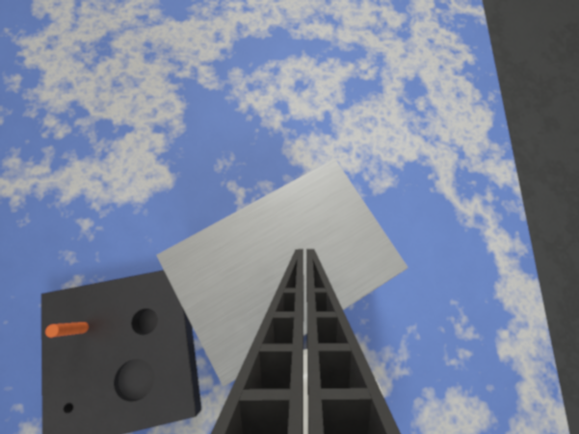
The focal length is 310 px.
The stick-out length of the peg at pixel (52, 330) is 2.6 centimeters.
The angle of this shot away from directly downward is 16°.
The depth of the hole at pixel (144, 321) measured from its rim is 1.1 centimeters.
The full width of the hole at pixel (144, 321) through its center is 1.7 centimeters.
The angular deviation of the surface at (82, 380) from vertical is 90°.
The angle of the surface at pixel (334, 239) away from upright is 90°.
